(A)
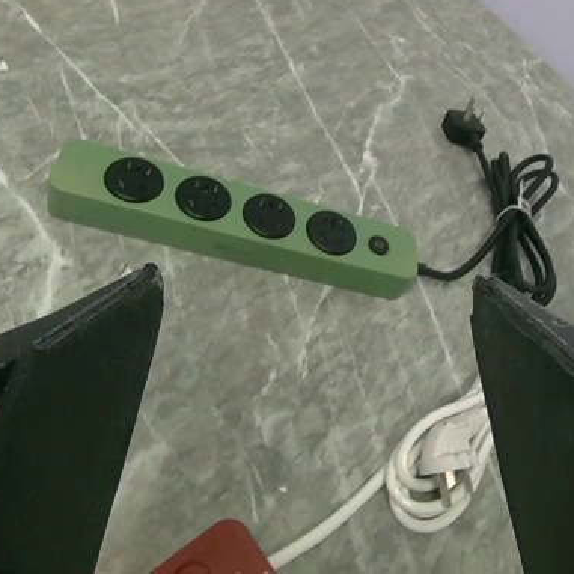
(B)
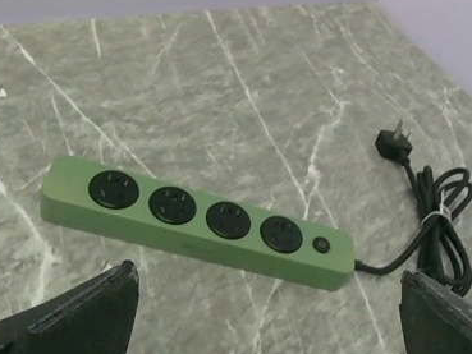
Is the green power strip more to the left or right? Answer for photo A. left
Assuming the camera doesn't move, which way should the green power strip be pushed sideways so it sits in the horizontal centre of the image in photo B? right
